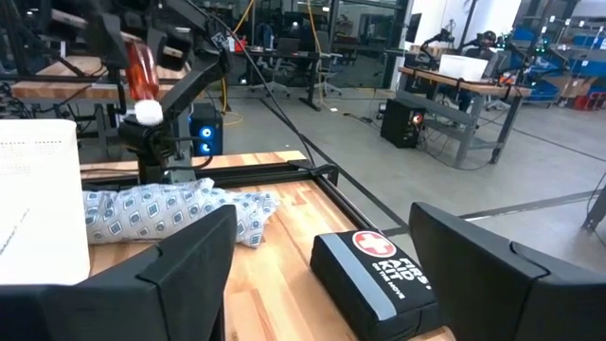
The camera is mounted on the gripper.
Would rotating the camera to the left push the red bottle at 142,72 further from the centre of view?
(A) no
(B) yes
A

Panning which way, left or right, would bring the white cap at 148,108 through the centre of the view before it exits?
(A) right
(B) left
B

